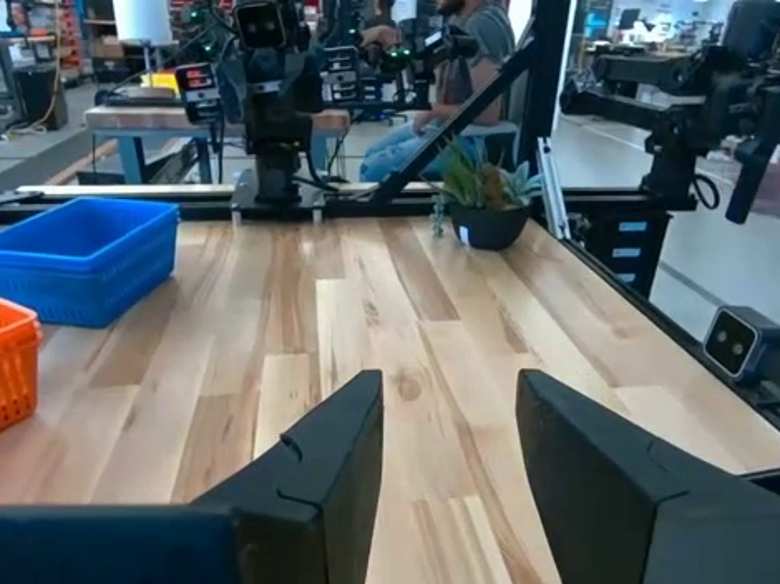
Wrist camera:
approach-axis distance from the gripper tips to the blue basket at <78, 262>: 0.33 meters
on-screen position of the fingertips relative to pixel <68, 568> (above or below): above
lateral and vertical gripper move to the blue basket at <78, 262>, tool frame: 0.28 meters left, 0.06 meters down
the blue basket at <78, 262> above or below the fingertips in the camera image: above
